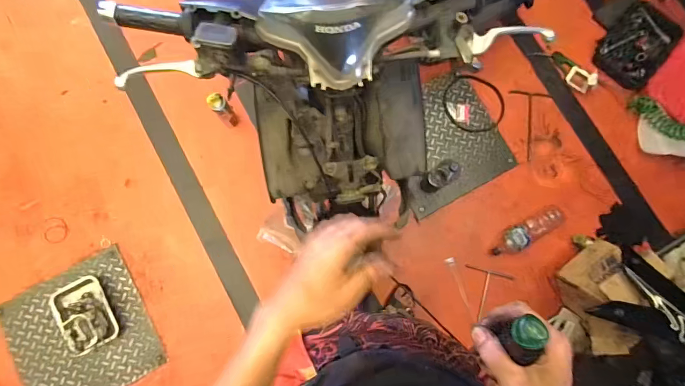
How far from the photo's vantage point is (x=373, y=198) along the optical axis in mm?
937

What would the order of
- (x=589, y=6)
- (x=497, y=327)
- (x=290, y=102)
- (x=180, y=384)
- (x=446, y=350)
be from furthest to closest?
(x=589, y=6) → (x=180, y=384) → (x=290, y=102) → (x=446, y=350) → (x=497, y=327)

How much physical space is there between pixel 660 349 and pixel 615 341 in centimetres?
11.3

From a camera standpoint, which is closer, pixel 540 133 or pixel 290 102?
pixel 290 102

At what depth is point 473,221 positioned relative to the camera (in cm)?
152.6

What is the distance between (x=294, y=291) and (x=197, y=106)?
4.616 ft

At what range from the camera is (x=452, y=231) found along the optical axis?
1.526m

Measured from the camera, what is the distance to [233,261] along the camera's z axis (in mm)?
1508

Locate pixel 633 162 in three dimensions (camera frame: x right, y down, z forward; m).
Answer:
(1.371, -0.145, 1.676)

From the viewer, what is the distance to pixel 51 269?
1438 mm

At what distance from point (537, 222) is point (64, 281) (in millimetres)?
1935

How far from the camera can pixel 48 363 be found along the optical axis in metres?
1.388

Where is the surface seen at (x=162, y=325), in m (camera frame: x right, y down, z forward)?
(-0.726, 0.535, 1.439)

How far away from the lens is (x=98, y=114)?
157.5cm

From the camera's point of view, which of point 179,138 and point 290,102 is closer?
point 290,102

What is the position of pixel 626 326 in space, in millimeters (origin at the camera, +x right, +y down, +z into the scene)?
(949, 446, 1185)

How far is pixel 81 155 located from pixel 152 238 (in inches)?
18.81

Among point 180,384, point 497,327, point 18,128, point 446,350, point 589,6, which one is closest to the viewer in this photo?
point 497,327

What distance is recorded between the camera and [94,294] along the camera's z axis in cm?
140.0

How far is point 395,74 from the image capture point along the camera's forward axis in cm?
63.3

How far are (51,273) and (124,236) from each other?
0.301 m

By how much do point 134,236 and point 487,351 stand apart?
1.546m
